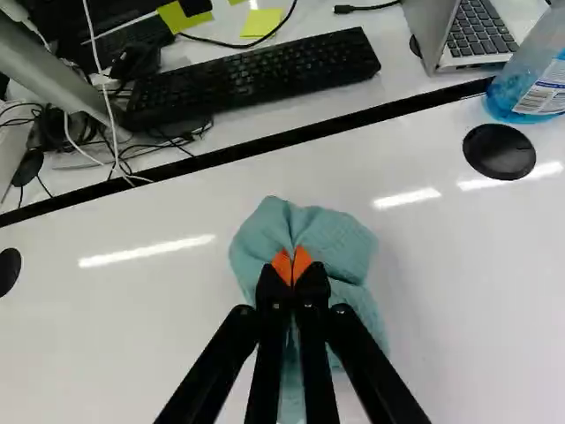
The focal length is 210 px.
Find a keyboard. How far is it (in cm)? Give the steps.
Position in the image: (334, 59)
Opposite edges: (127, 106), (372, 50)
Apparent size = sqrt((372 - 127)^2 + (106 - 50)^2) = 251 px
Actual size ≈ 43.4 cm
Depth = focal length * actual size / apparent size = 210 * 43.4 / 251 = 36.3 cm
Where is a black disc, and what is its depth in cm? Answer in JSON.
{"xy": [497, 149], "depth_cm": 28.0}
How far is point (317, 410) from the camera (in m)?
0.079
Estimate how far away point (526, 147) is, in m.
0.274
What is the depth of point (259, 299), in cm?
12.6
